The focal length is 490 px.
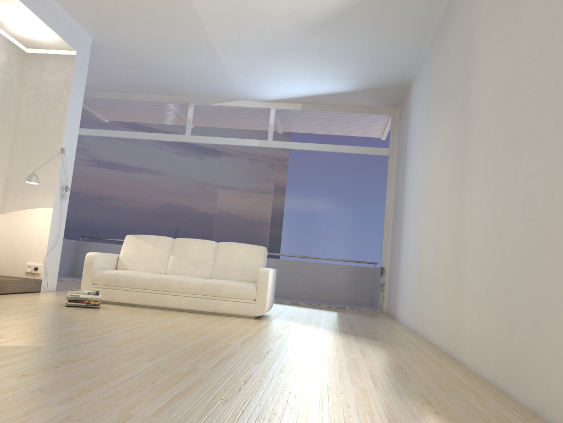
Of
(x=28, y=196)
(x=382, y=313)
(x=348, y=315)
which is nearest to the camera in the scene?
(x=28, y=196)

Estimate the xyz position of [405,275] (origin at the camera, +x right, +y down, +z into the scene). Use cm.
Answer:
(167, 86, 655)

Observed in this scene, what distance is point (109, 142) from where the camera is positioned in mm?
13055

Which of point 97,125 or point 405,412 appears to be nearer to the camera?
point 405,412

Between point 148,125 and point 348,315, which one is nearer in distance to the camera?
point 348,315

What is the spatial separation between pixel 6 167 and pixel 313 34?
4380 millimetres

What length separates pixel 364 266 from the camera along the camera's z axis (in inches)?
332

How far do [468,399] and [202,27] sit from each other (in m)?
5.46

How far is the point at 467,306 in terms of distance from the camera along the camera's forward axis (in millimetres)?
3581

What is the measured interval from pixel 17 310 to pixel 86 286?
1.32 metres

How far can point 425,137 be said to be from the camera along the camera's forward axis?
232 inches

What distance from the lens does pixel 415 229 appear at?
6.07 meters

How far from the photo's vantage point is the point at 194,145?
14454 mm

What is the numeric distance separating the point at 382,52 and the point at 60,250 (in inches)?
201

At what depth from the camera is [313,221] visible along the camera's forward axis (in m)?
8.62

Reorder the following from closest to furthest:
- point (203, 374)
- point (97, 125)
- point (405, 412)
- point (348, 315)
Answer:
point (405, 412)
point (203, 374)
point (348, 315)
point (97, 125)

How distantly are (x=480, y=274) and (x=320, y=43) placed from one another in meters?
4.19

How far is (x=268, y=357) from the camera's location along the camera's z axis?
3142mm

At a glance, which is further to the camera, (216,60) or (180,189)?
(180,189)

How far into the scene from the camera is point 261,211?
873 cm

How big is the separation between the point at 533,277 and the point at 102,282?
4.56m

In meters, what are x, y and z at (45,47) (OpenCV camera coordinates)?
(-3.19, -2.21, 6.58)

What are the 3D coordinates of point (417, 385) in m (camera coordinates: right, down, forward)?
(0.76, 0.97, 2.71)
